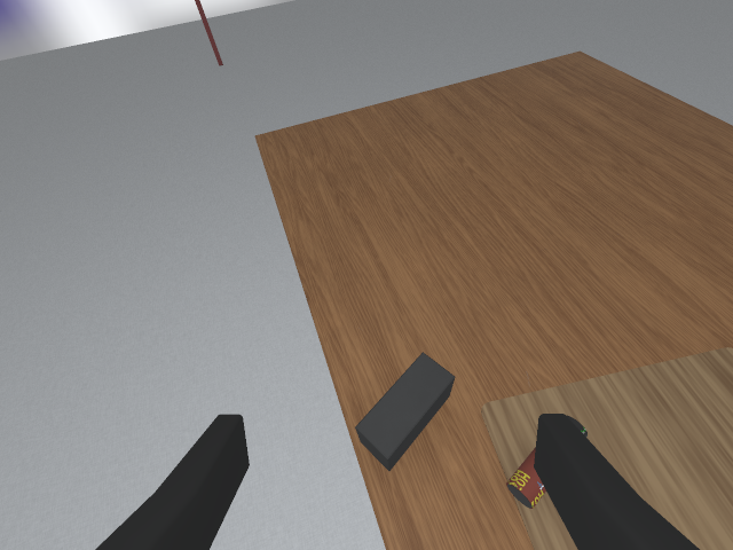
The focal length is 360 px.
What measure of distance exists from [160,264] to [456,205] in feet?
4.51

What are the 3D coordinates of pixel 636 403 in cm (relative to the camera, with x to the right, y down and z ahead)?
(22.0, 10.5, 29.1)

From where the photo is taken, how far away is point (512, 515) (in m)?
0.25

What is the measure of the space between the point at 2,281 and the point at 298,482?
1505mm

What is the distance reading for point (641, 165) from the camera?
474 mm

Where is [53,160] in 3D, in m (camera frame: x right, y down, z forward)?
(-1.768, -0.643, 2.014)

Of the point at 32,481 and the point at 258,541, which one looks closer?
the point at 258,541

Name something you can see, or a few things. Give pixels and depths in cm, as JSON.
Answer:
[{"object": "block", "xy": [404, 410], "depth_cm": 25.8}]

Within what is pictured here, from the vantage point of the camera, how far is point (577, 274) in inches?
14.74

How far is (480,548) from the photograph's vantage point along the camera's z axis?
242 mm

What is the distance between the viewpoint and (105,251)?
4.987ft

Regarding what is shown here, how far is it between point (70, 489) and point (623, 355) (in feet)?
4.29

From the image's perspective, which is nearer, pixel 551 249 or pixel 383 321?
pixel 383 321

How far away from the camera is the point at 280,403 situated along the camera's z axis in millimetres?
1055

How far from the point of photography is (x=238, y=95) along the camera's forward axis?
2.34 m

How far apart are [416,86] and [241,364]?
6.397 ft

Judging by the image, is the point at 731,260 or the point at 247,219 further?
the point at 247,219

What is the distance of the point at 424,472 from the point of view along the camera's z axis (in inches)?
10.75
